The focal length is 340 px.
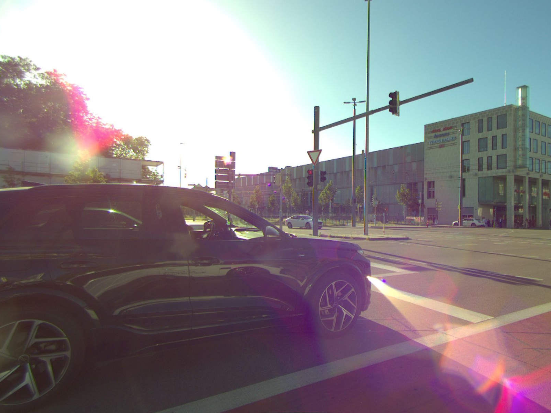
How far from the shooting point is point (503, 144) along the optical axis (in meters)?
58.1

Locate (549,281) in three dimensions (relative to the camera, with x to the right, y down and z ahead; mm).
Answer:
(5847, 1537, 6825)

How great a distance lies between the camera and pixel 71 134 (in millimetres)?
56260

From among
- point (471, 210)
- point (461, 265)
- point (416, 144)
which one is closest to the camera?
point (461, 265)

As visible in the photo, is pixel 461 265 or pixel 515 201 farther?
pixel 515 201

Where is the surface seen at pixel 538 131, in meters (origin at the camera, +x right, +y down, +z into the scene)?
(51.24, -14.06, 62.63)

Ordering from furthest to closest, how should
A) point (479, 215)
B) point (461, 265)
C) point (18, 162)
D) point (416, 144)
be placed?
point (416, 144) → point (479, 215) → point (18, 162) → point (461, 265)

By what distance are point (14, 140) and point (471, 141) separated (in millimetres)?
74118

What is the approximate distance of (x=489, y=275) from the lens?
740cm

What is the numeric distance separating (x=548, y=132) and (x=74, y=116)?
86.7 meters

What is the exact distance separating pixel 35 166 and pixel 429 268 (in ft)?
154

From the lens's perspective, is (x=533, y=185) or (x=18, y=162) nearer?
(x=18, y=162)

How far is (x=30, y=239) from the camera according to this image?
2.69m

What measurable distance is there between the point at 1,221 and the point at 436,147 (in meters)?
76.7

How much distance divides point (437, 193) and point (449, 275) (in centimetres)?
6861

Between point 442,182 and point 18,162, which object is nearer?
point 18,162

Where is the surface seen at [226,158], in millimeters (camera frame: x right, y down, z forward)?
(-4737, -4465, 33546)

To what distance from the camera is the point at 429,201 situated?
70399 millimetres

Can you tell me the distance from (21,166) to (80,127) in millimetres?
14421

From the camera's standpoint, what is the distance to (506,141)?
57759mm

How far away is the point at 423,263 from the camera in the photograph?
29.2 ft

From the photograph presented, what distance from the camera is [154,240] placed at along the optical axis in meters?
3.07

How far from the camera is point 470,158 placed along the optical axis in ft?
207
